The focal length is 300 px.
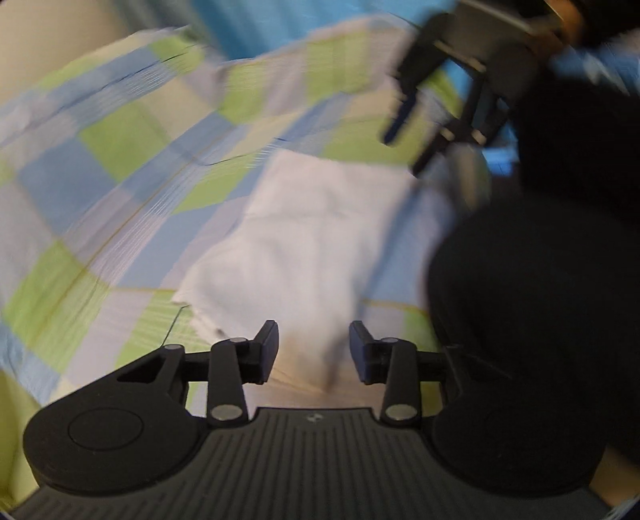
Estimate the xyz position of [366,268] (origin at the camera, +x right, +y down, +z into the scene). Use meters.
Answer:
(0.036, 0.010, 0.206)

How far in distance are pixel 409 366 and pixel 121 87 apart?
720 mm

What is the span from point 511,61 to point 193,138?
0.643m

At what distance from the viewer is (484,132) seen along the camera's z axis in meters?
0.177

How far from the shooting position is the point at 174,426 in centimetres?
4.8

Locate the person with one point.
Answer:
[539, 300]

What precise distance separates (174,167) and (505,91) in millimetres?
594

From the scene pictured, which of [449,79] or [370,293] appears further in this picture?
[449,79]

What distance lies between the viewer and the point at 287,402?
16.0 centimetres

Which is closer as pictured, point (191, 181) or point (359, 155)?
point (359, 155)

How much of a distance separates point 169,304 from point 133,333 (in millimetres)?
61

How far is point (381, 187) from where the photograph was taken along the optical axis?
0.268 m

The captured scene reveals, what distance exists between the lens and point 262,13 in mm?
638

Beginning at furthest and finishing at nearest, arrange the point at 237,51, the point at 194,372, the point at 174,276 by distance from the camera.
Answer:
1. the point at 237,51
2. the point at 174,276
3. the point at 194,372

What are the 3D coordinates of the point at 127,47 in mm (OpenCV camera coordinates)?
(-468, -516, 485)

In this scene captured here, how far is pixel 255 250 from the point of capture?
0.253 meters

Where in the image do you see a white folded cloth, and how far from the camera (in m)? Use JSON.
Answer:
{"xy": [308, 239], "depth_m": 0.246}

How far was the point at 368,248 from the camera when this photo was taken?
0.218 meters

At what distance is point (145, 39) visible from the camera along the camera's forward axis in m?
0.526
